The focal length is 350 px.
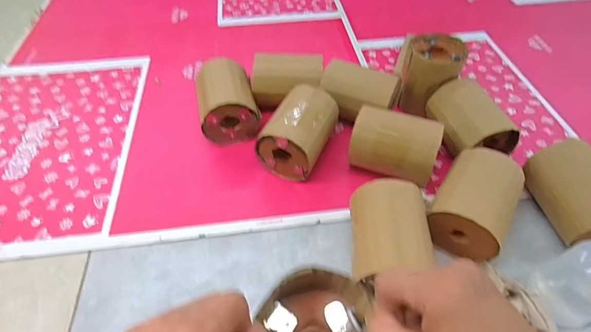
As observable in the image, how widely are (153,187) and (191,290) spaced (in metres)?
0.172

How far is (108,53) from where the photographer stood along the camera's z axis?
29.19 inches

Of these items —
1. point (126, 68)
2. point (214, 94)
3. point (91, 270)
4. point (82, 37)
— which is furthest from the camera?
point (82, 37)

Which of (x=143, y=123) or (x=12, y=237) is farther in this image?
(x=143, y=123)

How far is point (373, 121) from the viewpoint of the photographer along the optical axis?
1.511ft

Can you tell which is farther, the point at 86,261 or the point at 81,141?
the point at 81,141

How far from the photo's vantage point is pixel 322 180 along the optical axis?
1.680ft

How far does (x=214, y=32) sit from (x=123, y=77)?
8.85 inches

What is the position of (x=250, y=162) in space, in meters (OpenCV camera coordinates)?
(-0.068, -0.005, 0.535)

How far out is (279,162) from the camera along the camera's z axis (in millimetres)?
497

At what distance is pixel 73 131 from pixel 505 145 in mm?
660

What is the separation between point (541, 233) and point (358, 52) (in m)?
0.455

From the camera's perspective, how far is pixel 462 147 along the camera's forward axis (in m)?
0.482

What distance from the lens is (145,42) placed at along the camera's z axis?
0.758 m

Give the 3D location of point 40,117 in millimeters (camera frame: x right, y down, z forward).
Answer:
(-434, -83, 603)

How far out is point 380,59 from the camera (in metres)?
0.706

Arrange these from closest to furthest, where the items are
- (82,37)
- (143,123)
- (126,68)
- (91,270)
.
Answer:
(91,270), (143,123), (126,68), (82,37)

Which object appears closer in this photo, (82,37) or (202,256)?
(202,256)

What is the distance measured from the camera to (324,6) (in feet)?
2.802

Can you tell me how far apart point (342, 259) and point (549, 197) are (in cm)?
26.9

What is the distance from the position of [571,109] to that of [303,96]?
785 mm

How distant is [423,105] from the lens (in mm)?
566

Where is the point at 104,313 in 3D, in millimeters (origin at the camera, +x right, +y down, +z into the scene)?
(-210, 162, 388)
